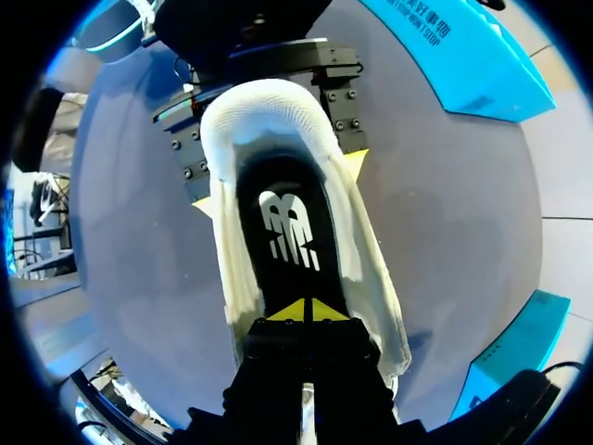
The black insole at x=288, y=227 and the spot at pixel x=473, y=247: which one is nearer to the camera?
Options: the spot at pixel x=473, y=247 | the black insole at x=288, y=227
-> the black insole at x=288, y=227
I want to know how far the spot at pixel x=285, y=234 is from the camera.
Options: 0.404m | 0.228m | 0.714m | 0.129m
-> 0.129m
If I'm looking through this camera, how far away is the spot at pixel x=306, y=194?
Options: 0.085m | 0.124m | 0.181m
-> 0.124m
Between the spot at pixel x=170, y=197 and the spot at pixel x=208, y=209, which is at greater depth?
Options: the spot at pixel x=170, y=197 | the spot at pixel x=208, y=209
-> the spot at pixel x=170, y=197
